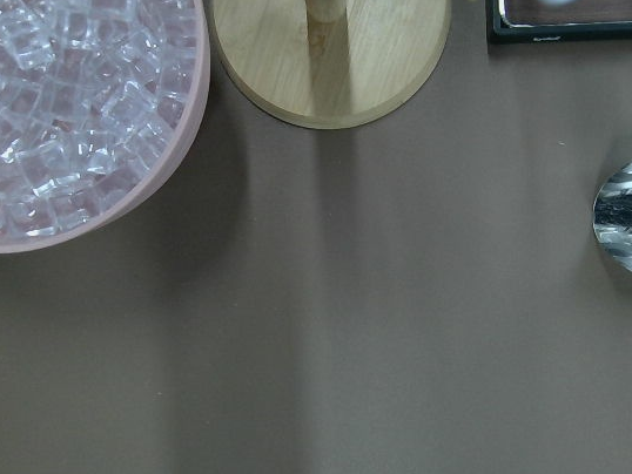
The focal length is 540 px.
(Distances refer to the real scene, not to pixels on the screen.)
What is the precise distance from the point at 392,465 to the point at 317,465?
0.048 metres

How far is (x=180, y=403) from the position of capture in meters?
0.355

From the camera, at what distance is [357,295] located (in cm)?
34.7

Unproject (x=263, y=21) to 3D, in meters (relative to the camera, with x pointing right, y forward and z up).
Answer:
(-0.033, 0.342, 0.136)

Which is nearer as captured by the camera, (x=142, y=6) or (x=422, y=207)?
(x=142, y=6)

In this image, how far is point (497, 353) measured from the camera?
0.339 metres

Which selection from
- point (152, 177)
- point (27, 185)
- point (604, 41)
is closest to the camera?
point (152, 177)

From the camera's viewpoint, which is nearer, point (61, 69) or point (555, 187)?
point (61, 69)

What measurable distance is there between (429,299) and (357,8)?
0.619 ft

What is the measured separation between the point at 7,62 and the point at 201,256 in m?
0.157

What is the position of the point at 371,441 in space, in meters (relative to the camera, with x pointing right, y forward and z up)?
(0.035, 0.345, -0.130)

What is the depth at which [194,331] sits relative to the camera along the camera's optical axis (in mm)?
355

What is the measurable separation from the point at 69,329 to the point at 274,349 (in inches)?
5.32

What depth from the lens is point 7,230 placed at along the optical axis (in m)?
0.286

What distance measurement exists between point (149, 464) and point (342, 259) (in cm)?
18.2

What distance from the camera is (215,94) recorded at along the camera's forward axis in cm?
35.6

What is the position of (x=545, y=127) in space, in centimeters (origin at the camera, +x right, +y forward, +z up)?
(14.5, 33.8, 6.9)

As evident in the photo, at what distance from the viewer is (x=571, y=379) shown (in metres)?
0.335

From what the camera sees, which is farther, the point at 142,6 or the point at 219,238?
the point at 219,238

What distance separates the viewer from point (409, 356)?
34.4 centimetres

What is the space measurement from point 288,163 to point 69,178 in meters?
0.128

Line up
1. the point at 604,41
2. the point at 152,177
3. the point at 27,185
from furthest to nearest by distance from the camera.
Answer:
the point at 604,41 > the point at 27,185 > the point at 152,177

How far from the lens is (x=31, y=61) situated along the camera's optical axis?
1.026 feet
